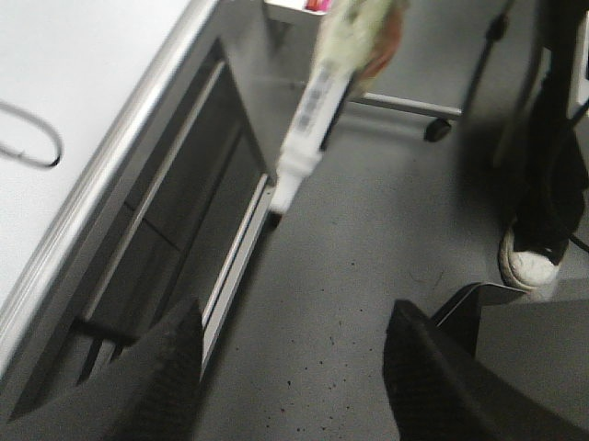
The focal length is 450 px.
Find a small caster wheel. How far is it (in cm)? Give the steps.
Pixel: (438, 128)
Edges: (427, 140), (446, 120)
Apparent size = √((446 − 427)² + (140 − 120)²) = 28 px
Real size ≈ 7.2 cm
Depth = focal length × real size ÷ apparent size = 450 × 7.2 ÷ 28 = 115.7 cm
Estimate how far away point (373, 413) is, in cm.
94.0
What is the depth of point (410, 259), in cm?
106.0
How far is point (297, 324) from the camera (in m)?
1.038
